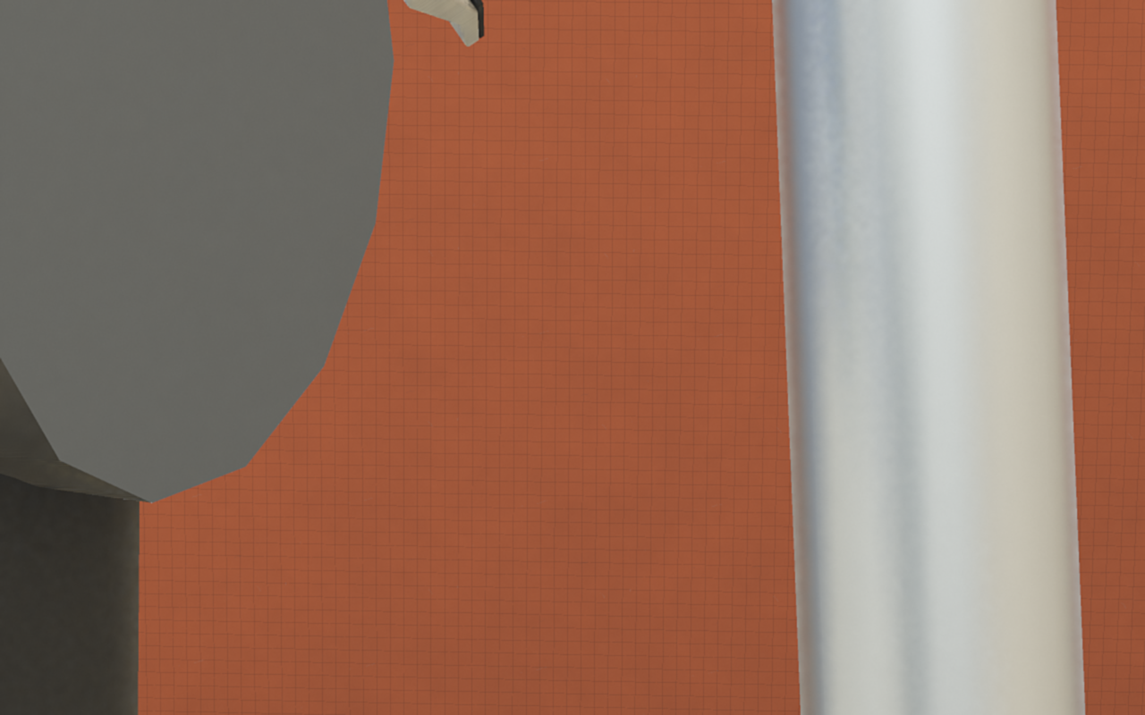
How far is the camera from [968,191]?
0.668 meters

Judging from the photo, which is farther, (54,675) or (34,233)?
(54,675)

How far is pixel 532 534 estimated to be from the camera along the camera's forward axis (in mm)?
3441

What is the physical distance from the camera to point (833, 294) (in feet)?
2.213

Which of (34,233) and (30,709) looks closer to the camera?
(34,233)

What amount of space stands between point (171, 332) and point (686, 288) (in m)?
3.050

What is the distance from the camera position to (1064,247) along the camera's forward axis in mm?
684

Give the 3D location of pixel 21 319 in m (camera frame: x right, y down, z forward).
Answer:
(-0.046, -0.003, 0.318)

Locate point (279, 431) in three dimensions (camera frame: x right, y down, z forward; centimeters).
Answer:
(-26.4, 6.6, 343.0)

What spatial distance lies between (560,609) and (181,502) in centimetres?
35.7

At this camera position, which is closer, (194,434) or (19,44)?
(19,44)

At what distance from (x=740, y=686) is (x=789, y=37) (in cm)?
280.5

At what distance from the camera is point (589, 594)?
11.321ft

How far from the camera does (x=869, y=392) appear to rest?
67.0 centimetres

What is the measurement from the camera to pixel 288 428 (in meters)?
3.429

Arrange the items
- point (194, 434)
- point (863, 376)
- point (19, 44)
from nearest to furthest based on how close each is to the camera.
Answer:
point (19, 44) < point (194, 434) < point (863, 376)

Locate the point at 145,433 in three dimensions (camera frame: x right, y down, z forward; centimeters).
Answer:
(-3.8, 0.7, 33.7)

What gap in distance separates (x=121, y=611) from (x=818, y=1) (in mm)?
338

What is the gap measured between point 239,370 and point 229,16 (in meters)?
0.033

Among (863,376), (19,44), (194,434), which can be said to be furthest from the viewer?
(863,376)

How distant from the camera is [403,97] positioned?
336.0 cm

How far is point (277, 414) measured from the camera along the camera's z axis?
35.8cm

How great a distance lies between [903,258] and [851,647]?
0.228 ft
